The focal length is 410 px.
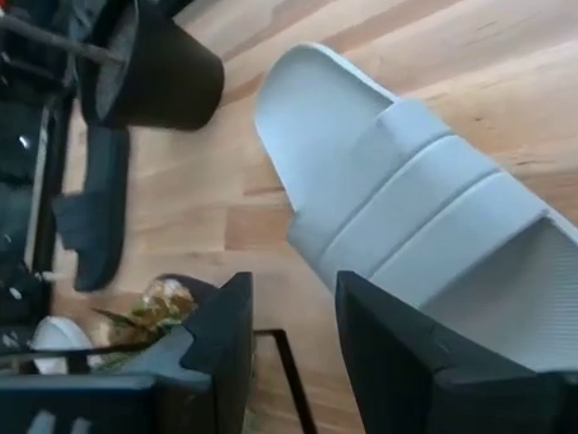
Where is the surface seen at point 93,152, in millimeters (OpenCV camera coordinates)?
(-264, -86, 534)

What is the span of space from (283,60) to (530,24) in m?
0.156

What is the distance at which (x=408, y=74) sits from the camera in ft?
0.890

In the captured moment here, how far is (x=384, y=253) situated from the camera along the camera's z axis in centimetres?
18.7

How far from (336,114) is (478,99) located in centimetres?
8.4

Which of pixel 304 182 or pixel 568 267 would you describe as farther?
pixel 304 182

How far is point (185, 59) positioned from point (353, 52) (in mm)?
149

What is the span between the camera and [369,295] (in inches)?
3.56

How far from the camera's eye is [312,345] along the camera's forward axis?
0.291 meters

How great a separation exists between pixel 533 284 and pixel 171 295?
0.723 feet

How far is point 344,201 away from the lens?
0.648 feet

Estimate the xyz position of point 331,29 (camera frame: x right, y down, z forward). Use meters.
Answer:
(0.032, -0.145, 0.321)

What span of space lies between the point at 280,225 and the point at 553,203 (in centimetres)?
18.3

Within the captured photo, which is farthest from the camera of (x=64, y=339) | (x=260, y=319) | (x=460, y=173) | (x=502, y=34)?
(x=64, y=339)

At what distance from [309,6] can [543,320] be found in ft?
0.932

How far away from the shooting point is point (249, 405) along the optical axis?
31.7 cm

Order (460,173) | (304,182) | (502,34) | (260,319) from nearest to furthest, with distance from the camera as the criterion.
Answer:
(460,173), (502,34), (304,182), (260,319)

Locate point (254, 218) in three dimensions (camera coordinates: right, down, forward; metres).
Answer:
(-0.031, 0.002, 0.353)

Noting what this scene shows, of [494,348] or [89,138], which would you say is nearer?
[494,348]

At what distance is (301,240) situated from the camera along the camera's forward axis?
0.710 ft

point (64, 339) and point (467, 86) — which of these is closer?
point (467, 86)

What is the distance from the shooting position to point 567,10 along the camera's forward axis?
21.6 centimetres

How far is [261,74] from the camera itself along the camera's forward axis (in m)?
0.369
